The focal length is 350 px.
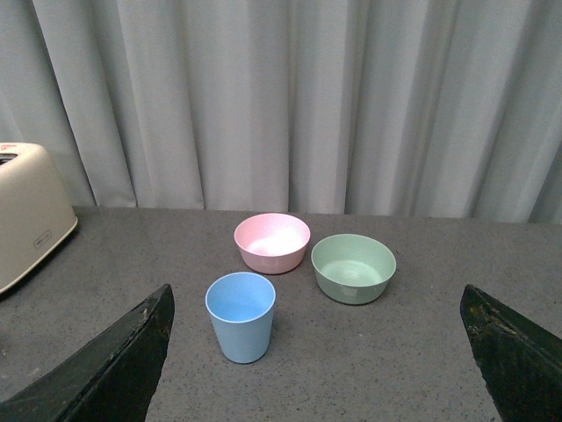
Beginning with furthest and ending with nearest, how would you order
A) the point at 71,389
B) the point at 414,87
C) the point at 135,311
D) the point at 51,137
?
the point at 51,137, the point at 414,87, the point at 135,311, the point at 71,389

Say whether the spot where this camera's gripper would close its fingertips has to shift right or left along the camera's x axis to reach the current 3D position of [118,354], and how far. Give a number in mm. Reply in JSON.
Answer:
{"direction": "left", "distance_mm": 42}

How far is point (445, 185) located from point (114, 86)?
637mm

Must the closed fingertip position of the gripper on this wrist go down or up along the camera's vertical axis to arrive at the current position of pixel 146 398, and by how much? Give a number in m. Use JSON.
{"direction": "down", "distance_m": 0.022}

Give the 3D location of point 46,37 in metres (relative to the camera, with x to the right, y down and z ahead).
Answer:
(-0.356, -0.269, 0.524)

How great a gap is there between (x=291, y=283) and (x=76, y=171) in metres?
0.479

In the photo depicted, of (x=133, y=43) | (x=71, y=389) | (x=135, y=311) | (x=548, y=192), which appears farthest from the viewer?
(x=548, y=192)

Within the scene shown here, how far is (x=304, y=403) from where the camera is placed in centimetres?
36.0

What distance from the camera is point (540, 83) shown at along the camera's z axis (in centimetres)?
57.6

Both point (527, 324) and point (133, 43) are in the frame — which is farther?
point (133, 43)

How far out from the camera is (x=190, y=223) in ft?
2.165

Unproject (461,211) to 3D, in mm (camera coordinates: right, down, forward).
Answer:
(355, -7, 688)

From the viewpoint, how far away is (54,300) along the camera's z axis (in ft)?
1.611

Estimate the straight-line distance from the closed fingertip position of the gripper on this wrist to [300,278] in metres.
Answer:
0.433

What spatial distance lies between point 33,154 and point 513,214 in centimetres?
85.4

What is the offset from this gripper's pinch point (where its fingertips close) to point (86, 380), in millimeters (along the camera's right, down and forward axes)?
(-44, 8, -36)

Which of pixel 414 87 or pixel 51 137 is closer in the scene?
pixel 414 87

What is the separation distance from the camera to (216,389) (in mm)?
373

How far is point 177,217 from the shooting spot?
2.227ft

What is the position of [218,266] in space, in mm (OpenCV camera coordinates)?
(-100, 81, 552)

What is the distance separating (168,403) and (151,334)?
334mm

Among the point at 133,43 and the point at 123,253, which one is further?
the point at 123,253

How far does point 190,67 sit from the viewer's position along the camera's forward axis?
22.83 inches

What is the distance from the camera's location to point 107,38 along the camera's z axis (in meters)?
0.559

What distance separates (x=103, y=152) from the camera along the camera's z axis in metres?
0.639

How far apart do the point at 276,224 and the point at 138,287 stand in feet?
0.786

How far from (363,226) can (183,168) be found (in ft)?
1.154
